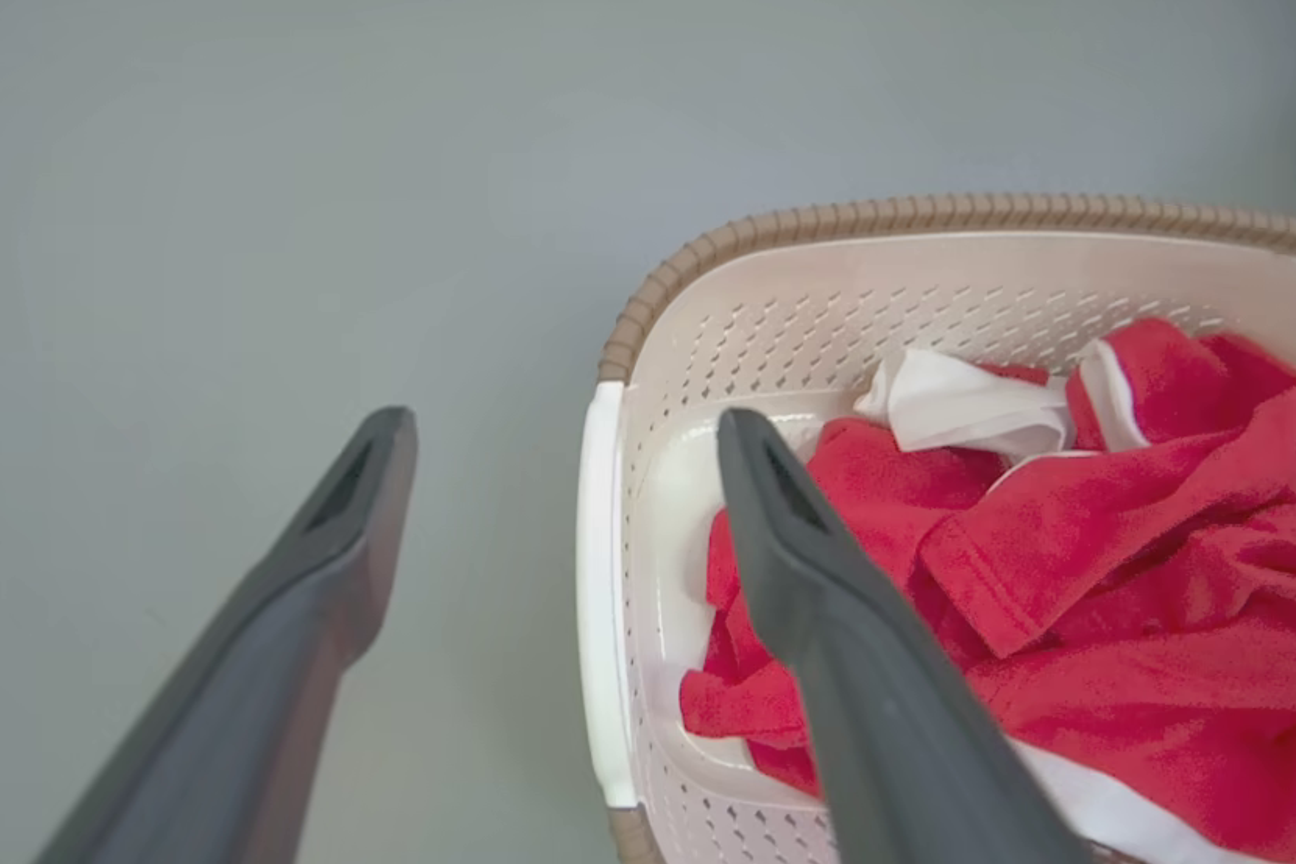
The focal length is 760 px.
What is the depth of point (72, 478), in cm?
35.4
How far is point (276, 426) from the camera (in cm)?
36.1
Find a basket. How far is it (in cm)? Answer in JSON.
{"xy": [789, 323], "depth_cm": 29.0}
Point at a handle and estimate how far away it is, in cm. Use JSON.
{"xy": [599, 587], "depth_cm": 18.9}
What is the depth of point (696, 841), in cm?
23.7
